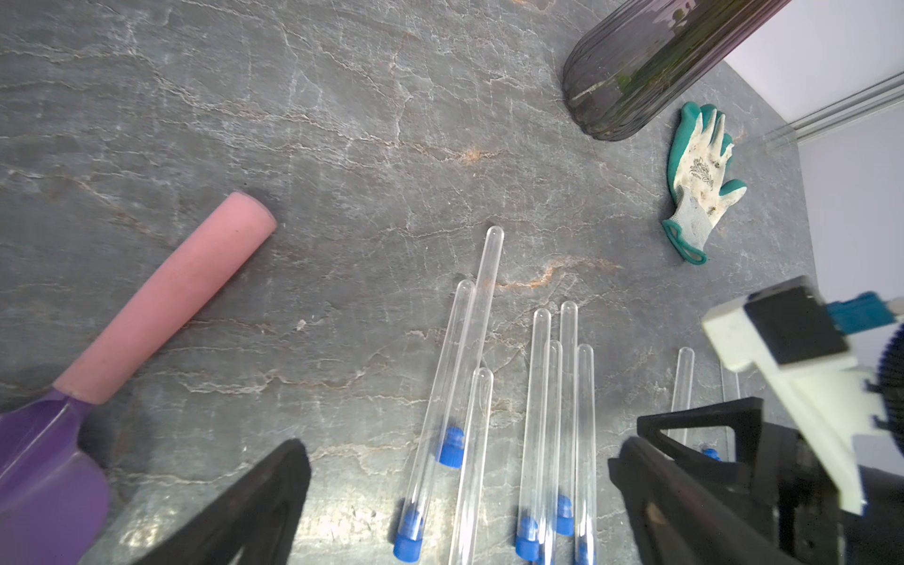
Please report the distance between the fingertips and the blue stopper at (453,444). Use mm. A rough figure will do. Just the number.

116

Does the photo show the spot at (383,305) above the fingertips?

yes

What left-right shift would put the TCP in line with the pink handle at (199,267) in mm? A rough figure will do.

left by 120

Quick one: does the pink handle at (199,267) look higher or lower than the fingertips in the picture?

higher

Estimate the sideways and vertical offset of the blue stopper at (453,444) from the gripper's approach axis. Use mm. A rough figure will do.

left by 1 / down by 91

